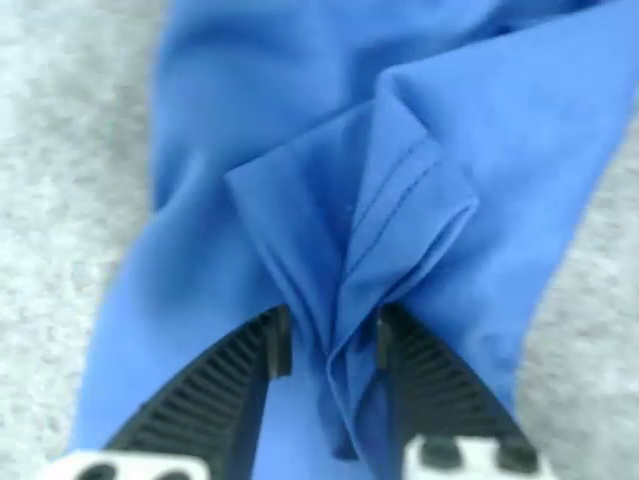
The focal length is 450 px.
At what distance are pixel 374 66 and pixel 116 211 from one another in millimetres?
94

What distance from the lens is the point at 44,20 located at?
5.47 inches

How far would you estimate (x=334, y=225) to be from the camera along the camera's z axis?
0.123 m

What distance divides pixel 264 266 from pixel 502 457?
0.245ft

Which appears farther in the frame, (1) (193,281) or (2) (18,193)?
(2) (18,193)

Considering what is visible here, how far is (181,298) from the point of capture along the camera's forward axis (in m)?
0.128

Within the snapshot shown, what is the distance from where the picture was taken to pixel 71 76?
14.2cm

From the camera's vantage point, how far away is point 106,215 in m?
0.150

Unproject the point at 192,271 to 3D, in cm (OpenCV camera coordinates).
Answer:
(-3.5, 0.8, 12.6)

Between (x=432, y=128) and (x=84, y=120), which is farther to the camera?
(x=84, y=120)

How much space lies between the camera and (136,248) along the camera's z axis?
12.6cm

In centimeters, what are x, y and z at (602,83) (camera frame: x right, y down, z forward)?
(6.6, -3.6, 10.4)

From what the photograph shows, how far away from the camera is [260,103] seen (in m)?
0.120

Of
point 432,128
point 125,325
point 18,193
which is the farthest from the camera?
point 18,193

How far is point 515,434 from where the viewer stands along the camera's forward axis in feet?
0.262

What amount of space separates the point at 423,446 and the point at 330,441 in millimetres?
62

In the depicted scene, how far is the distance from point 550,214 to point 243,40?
0.090 meters

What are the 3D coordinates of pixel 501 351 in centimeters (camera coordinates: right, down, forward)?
(5.0, 3.0, 12.2)

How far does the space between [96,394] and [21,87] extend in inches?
3.95

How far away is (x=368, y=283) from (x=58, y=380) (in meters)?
0.128

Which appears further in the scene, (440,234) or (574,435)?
(574,435)

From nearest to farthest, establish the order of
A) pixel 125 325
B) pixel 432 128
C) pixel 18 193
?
pixel 432 128 < pixel 125 325 < pixel 18 193

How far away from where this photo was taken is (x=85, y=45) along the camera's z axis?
0.139 metres
